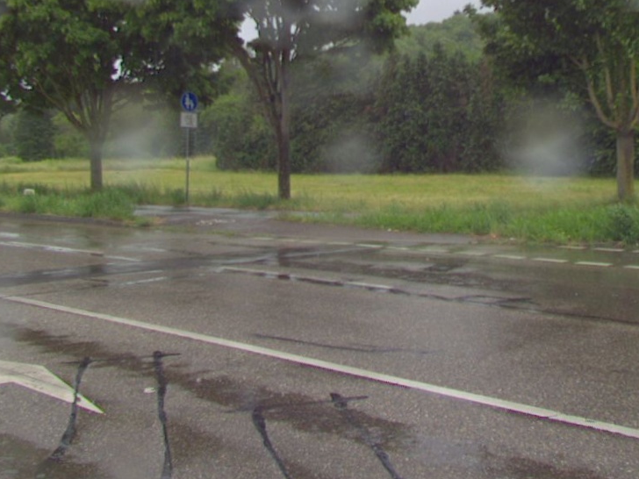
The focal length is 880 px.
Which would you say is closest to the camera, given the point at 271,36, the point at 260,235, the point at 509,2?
the point at 260,235

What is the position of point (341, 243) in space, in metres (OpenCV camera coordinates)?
(0.49, 0.07, 19.29)

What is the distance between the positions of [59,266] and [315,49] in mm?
13231

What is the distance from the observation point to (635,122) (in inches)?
784

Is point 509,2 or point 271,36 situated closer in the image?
point 509,2

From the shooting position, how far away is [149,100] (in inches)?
1180

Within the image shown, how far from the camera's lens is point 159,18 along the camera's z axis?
73.2 ft

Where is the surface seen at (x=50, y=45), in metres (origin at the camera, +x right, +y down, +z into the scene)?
(-8.43, -5.92, 27.28)

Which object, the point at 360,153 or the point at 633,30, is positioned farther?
the point at 360,153

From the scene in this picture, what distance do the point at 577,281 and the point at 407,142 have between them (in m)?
43.9

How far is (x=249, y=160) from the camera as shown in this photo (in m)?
71.4

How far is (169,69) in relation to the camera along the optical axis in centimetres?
2855

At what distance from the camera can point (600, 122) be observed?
2068cm

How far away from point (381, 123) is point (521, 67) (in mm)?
40628

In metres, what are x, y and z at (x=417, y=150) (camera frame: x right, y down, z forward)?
(6.61, -5.81, 58.42)

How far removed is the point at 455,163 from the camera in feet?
183

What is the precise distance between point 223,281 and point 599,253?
24.8 ft

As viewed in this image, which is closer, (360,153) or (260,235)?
(260,235)

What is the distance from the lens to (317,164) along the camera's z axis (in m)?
64.3

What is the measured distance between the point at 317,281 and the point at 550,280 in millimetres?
6710

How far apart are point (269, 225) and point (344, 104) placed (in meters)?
46.4

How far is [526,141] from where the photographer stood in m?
52.2

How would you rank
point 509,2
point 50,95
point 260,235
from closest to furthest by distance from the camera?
point 260,235 < point 509,2 < point 50,95
